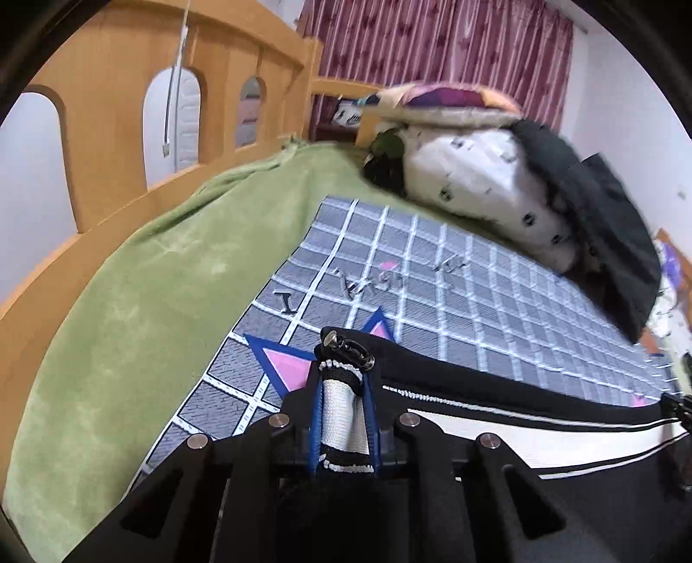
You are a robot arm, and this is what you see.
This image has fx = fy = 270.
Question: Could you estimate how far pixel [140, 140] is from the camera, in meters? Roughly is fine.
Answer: Approximately 0.19 m.

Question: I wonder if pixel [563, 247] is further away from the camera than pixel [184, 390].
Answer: Yes.

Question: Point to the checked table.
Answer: I can't see the checked table here.

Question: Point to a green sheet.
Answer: [152, 282]

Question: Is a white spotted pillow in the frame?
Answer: Yes.

